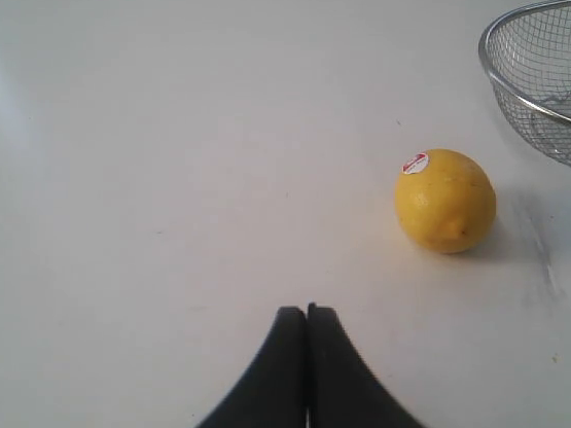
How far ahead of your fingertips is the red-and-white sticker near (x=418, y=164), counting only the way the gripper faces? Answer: Roughly 17.6 cm.
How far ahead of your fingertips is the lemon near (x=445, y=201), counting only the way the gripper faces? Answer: Roughly 14.9 cm.
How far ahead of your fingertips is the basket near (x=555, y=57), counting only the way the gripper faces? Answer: Roughly 33.9 cm.
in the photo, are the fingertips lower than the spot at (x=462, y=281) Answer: Yes.
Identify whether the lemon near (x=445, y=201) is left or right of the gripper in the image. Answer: Right.
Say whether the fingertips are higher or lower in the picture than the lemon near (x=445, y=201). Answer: Lower.
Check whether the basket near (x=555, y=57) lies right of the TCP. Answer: Yes.
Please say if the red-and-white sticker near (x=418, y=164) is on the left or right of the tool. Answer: Right.
